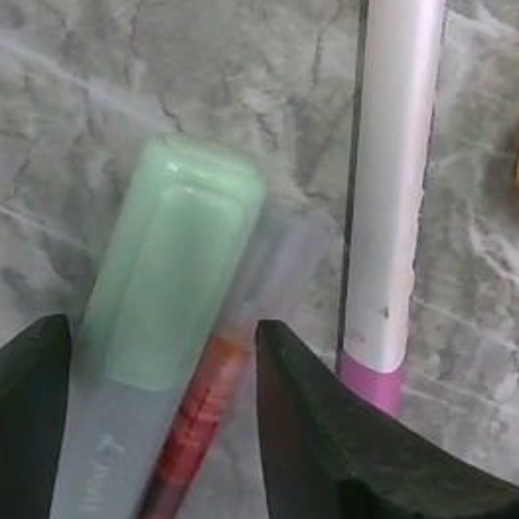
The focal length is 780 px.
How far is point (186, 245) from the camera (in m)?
0.128
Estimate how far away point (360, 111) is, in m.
0.140
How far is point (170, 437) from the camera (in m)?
0.161
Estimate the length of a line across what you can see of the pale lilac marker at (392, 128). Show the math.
Real size ≈ 1.2 cm
Edges: (359, 125), (428, 132)
Size in pixels = √((428 - 359)² + (132 - 125)²) = 69 px
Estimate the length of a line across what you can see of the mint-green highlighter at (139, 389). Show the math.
Real size ≈ 2.1 cm
Edges: (74, 363), (179, 405)
Size in pixels = √((179 - 74)² + (405 - 363)²) = 113 px
